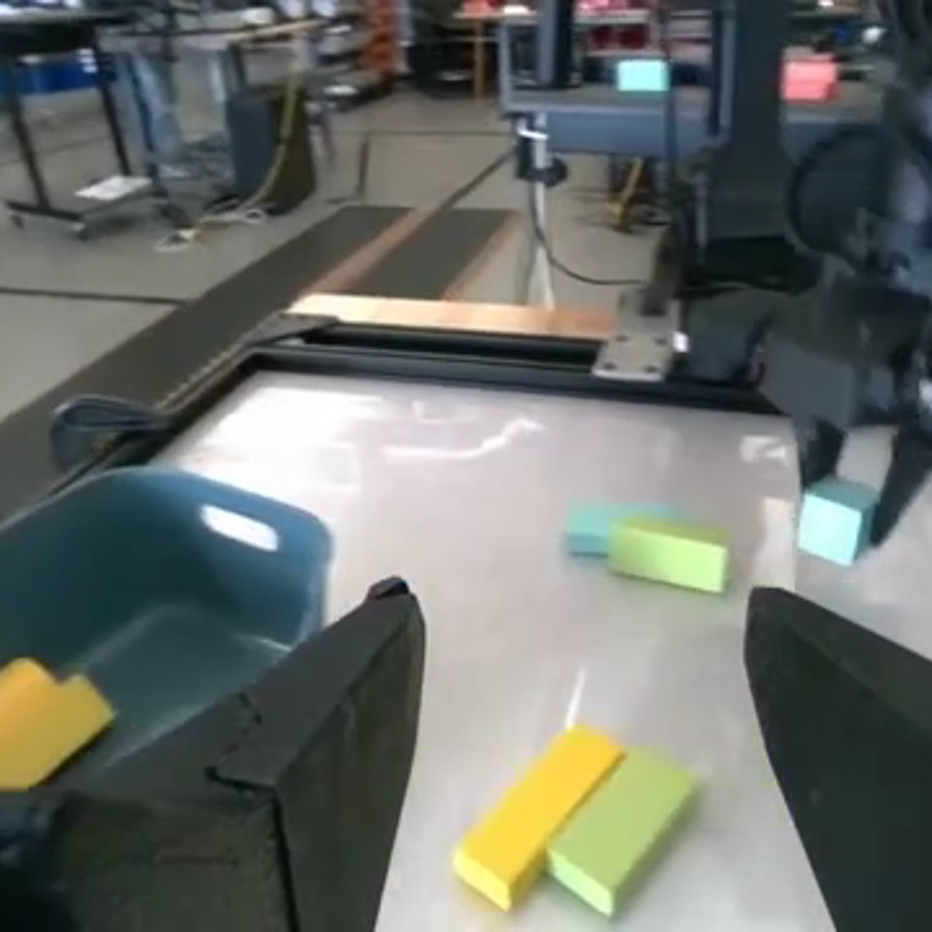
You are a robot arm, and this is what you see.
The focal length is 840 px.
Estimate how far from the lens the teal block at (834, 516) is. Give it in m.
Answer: 0.395 m
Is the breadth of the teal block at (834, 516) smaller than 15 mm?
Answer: No
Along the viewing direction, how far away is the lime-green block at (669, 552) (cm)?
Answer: 43.8 cm
